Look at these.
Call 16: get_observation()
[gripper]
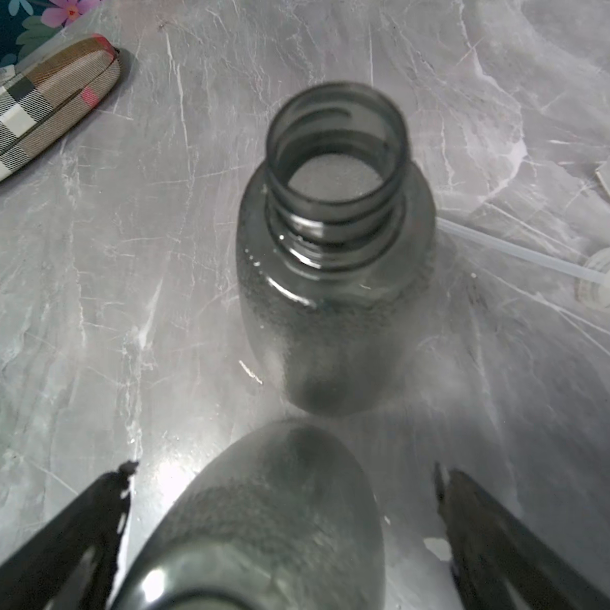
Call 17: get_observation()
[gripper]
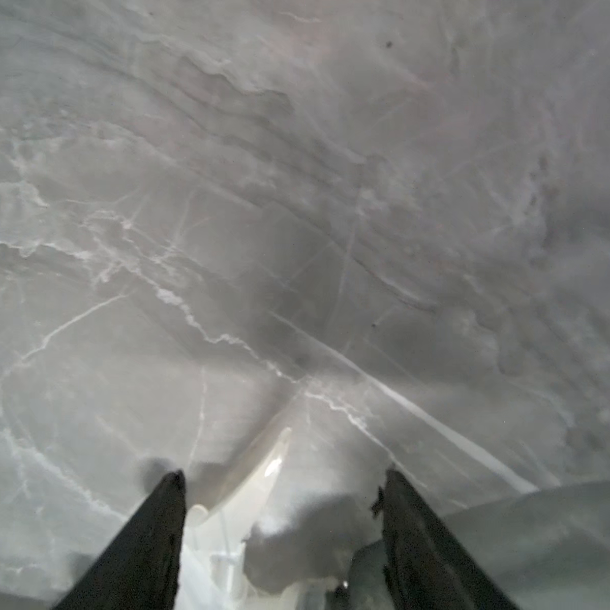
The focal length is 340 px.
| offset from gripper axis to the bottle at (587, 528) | 11.5 cm to the right / 4.0 cm down |
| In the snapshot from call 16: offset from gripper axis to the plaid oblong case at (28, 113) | 18.2 cm to the left / 8.9 cm up |
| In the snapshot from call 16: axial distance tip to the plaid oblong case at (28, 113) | 21.5 cm |
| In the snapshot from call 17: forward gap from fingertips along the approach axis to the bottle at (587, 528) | 1.5 cm |
